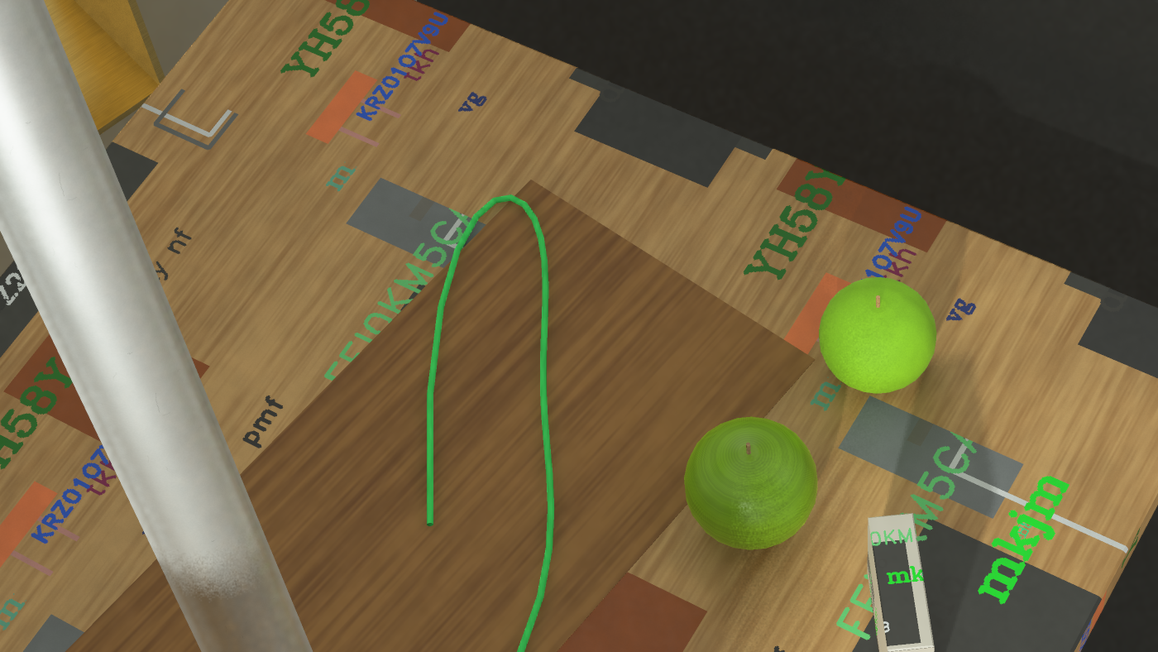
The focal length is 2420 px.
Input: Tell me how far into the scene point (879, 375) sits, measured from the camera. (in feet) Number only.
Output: 4.9
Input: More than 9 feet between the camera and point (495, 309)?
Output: no
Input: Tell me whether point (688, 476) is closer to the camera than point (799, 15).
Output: yes
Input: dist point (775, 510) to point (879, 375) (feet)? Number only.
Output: 0.4
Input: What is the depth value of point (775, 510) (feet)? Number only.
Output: 4.7
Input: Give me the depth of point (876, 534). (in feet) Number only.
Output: 4.6
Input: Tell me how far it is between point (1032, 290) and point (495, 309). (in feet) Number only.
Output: 1.1
